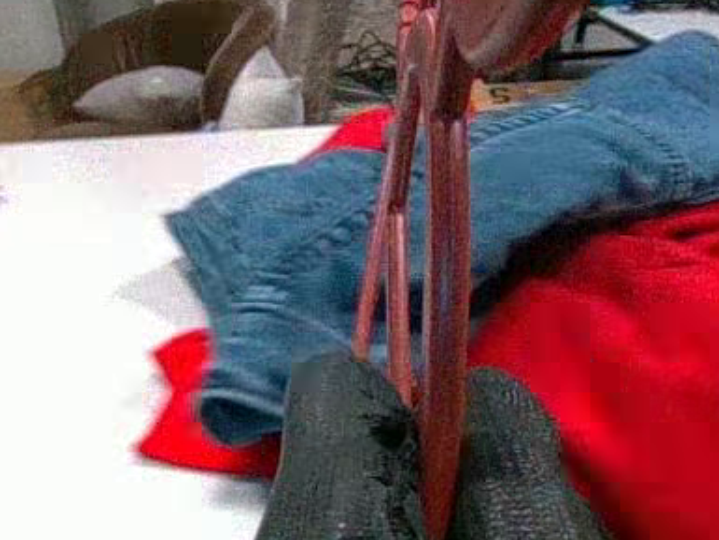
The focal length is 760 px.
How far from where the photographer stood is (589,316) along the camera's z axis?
25.9 cm

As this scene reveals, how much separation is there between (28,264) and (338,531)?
0.48m

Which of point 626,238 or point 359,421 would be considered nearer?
point 359,421

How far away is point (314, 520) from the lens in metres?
0.06

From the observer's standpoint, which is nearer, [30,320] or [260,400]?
[260,400]

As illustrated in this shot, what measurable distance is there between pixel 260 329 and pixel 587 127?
0.14 m

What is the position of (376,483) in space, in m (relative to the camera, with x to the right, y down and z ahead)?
(0.001, 0.019, 0.064)

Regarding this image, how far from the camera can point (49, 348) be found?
38.3 centimetres

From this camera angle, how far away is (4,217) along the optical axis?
1.869ft

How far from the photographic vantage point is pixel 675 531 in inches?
7.87

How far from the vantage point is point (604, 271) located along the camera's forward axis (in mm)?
279

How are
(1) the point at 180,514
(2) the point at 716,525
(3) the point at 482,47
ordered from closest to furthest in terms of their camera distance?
(3) the point at 482,47, (2) the point at 716,525, (1) the point at 180,514

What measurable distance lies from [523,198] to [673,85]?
14.3 cm

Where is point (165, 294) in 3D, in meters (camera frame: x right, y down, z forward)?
(-0.113, 0.015, 0.431)

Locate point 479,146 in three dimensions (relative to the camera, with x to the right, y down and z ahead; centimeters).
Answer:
(4.4, -4.5, 28.3)

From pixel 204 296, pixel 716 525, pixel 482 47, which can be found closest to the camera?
pixel 482 47

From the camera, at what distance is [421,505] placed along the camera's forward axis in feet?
0.22

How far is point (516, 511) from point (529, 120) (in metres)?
0.26

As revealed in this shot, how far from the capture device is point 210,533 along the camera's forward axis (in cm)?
25.8

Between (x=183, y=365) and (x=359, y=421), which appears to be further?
(x=183, y=365)

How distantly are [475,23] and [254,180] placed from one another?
1.310 feet

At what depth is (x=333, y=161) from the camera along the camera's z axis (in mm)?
495

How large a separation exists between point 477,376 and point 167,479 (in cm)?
22.9
